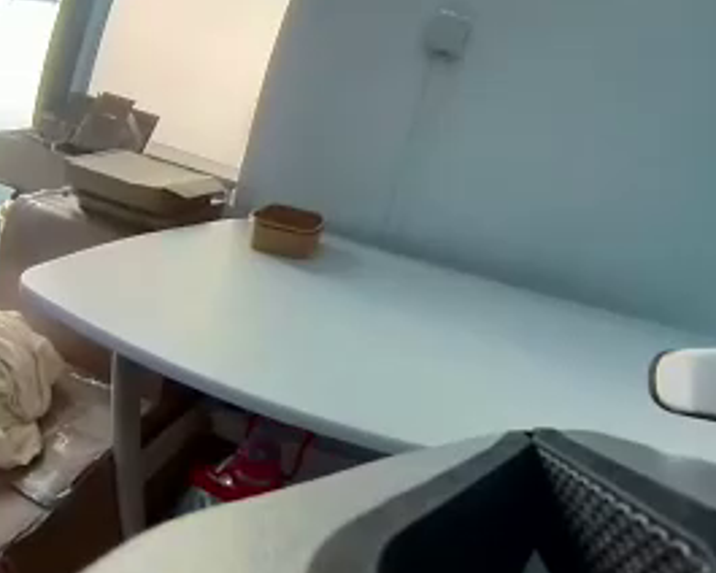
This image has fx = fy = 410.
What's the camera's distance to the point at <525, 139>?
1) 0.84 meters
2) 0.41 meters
1
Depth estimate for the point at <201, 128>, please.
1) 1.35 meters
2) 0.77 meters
1
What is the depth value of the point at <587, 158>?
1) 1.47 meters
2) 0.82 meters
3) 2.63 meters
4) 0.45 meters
2
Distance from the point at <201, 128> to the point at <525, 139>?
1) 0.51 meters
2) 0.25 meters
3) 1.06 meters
3
